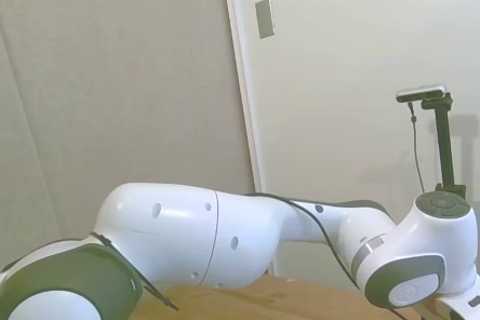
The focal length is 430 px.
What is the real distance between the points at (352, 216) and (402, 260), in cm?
11.0
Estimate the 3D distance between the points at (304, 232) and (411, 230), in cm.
14.5
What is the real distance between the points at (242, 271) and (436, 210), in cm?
25.8
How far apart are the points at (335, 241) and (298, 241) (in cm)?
5.7
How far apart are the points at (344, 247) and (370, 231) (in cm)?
4.5
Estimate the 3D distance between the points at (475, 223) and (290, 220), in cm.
23.6
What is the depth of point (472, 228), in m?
0.540
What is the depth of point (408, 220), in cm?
54.8
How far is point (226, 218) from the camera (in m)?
0.426
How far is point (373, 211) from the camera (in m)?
0.621
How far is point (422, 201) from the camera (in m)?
0.548
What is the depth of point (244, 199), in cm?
46.1
